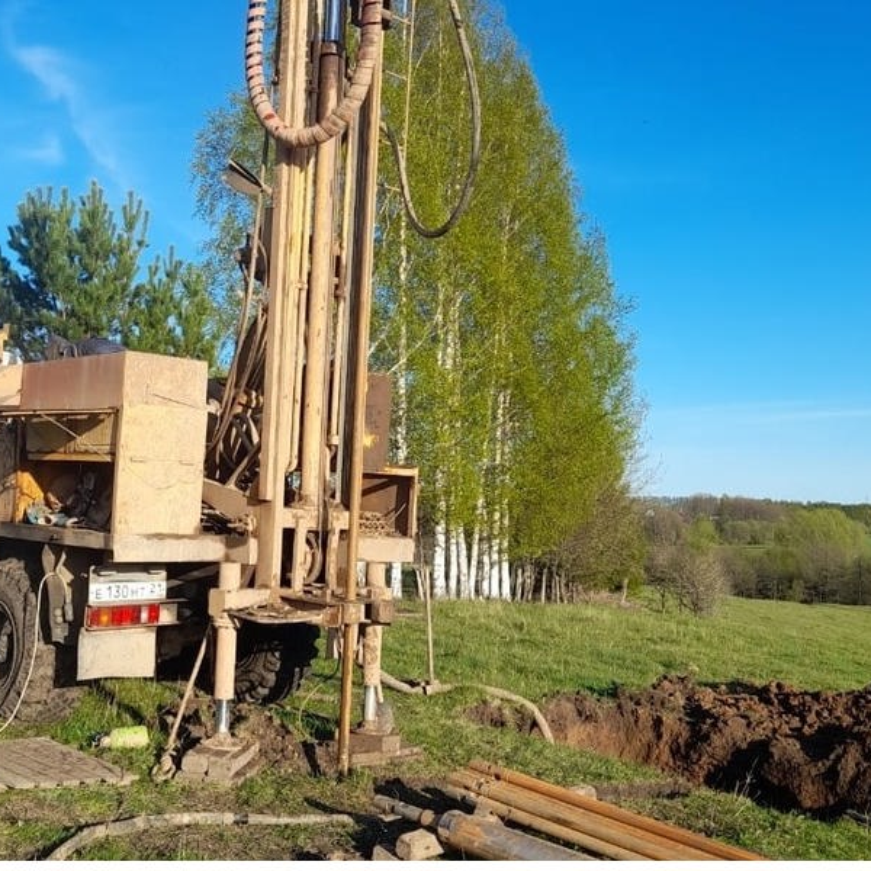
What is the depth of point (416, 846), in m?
4.32
